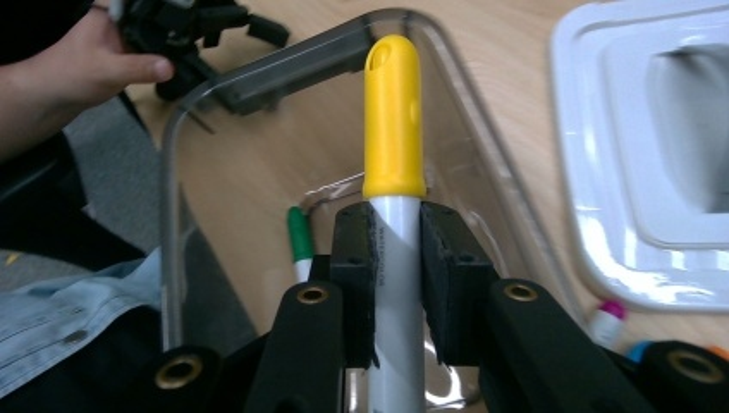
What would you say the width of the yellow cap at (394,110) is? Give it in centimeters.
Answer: 1.7 centimeters.
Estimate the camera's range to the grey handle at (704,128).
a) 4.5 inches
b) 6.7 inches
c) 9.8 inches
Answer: c
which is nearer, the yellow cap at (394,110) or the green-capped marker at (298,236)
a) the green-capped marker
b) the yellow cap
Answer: b
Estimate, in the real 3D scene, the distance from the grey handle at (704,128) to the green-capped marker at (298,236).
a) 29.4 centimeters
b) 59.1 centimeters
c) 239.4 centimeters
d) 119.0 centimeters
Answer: a
